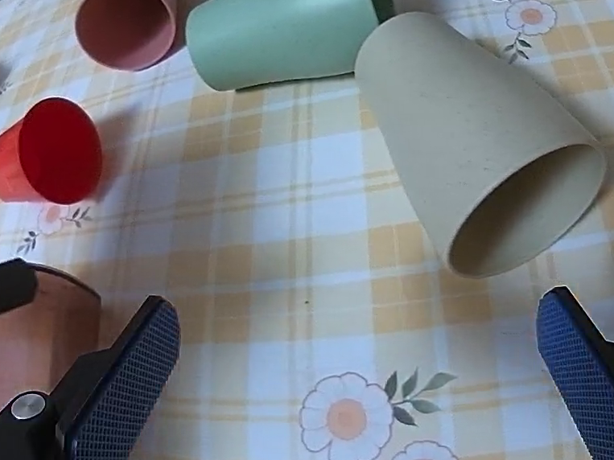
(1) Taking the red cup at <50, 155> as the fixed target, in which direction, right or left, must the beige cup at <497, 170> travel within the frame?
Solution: left
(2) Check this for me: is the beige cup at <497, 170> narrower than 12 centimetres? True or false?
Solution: true
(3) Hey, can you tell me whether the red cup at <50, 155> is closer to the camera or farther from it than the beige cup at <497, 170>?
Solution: farther
